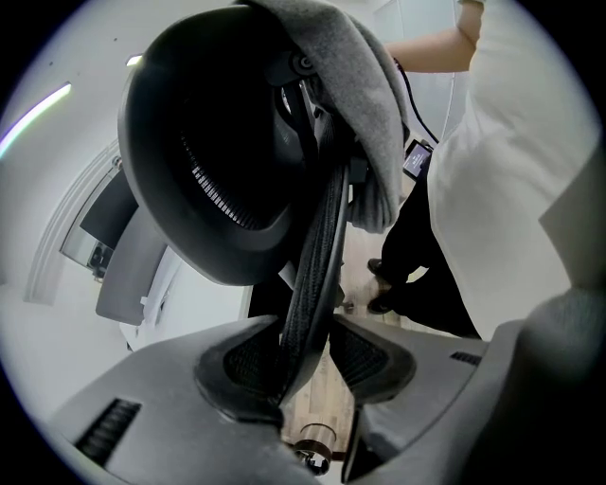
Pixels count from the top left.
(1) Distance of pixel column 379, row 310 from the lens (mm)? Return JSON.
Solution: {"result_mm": 934}
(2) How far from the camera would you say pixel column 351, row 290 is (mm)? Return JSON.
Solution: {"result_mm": 1103}
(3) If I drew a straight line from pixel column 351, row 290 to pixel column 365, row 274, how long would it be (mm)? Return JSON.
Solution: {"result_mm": 187}
